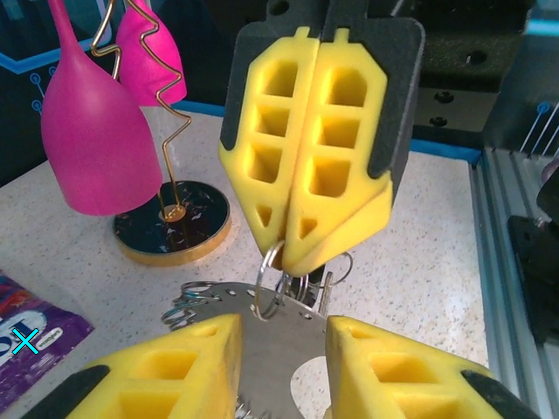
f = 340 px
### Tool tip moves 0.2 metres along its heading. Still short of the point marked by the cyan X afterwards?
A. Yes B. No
B

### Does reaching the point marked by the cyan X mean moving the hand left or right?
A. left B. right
A

